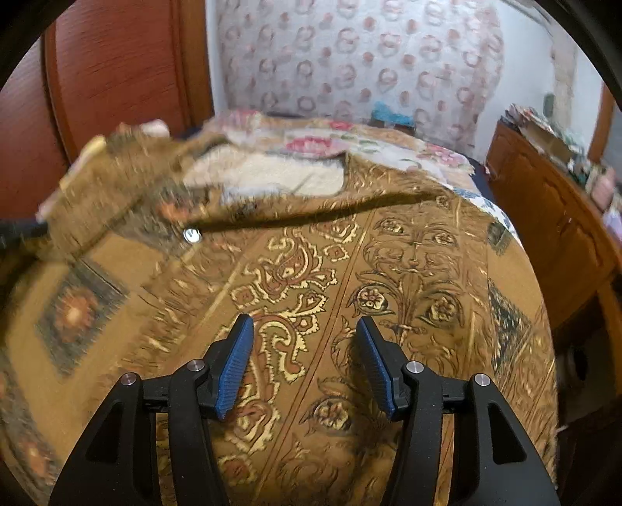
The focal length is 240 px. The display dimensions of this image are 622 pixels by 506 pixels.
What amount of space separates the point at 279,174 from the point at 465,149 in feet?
6.46

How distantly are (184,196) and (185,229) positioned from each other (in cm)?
5.6

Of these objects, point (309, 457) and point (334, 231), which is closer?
point (309, 457)

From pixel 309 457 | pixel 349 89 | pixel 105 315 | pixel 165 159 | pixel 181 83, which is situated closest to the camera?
pixel 309 457

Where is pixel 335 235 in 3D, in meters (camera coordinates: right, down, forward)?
(0.022, -0.016, 0.173)

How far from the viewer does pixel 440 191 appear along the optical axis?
0.21m

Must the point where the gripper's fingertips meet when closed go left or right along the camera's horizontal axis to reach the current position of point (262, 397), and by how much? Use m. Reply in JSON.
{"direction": "left", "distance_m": 0.021}

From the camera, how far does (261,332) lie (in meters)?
0.12

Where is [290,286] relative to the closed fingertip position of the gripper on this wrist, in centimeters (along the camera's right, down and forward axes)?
(-1.0, -1.9, 1.5)

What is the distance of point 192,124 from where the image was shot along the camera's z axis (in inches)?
43.52

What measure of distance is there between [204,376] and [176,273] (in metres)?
0.09

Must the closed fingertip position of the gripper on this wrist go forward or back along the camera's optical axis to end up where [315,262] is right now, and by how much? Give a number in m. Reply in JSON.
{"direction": "forward", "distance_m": 0.028}

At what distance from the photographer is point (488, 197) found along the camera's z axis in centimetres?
78.5

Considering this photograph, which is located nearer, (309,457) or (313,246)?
(309,457)

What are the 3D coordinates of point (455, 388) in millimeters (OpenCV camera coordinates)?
(53, 46, 63)

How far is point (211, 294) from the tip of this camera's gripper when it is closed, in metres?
0.06

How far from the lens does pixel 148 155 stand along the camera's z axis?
27.0 cm

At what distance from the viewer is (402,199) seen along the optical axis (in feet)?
0.66

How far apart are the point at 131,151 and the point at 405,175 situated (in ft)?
1.20

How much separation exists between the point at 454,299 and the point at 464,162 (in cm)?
124.3

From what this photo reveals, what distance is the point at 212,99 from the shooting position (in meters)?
1.75

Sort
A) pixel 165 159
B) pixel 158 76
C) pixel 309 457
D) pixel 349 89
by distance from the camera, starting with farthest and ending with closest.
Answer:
pixel 349 89
pixel 158 76
pixel 165 159
pixel 309 457

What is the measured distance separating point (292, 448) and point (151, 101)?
1288mm

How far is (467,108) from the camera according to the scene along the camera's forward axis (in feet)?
4.04

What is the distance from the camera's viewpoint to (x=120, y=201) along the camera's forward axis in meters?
0.20

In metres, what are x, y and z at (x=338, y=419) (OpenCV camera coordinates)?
(0.016, 0.077, 0.095)
